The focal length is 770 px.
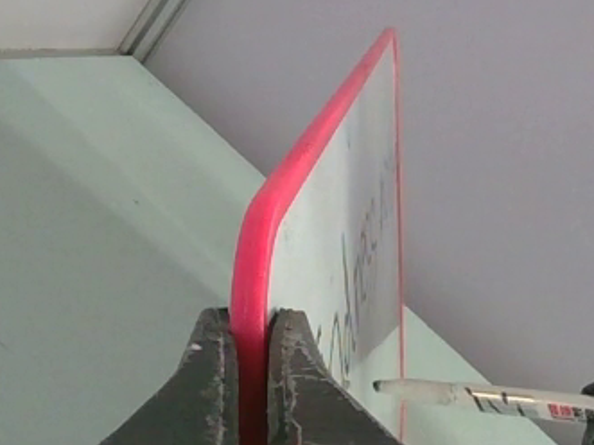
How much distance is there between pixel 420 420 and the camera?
65.6 centimetres

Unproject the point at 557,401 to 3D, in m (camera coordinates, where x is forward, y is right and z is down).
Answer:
(0.282, 0.094, 0.065)

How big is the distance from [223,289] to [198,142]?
0.809 ft

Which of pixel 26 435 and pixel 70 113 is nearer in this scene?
pixel 26 435

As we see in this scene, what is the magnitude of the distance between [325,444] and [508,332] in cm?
79.6

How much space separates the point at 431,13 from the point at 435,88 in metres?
0.077

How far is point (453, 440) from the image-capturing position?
0.667 meters

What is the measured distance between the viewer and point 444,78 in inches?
31.88

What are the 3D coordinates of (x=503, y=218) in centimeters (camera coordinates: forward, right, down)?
(81.9, 21.5, -0.5)

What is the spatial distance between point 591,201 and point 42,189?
535 mm

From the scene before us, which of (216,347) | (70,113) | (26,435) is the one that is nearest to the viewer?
(216,347)

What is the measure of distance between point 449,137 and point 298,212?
698 mm

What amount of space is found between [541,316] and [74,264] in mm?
519

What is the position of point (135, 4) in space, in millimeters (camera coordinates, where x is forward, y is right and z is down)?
(851, -180, -241)

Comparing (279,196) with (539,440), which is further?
(539,440)

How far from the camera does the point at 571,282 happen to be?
0.811 m

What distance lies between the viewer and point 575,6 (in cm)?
75.8

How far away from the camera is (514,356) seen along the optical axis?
0.844m

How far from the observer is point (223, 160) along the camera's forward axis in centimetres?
82.5

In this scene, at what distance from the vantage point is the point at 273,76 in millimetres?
867

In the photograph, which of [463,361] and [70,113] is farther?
[463,361]

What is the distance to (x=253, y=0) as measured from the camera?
0.857 metres

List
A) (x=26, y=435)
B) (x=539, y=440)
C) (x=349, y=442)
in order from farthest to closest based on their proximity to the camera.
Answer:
1. (x=539, y=440)
2. (x=26, y=435)
3. (x=349, y=442)
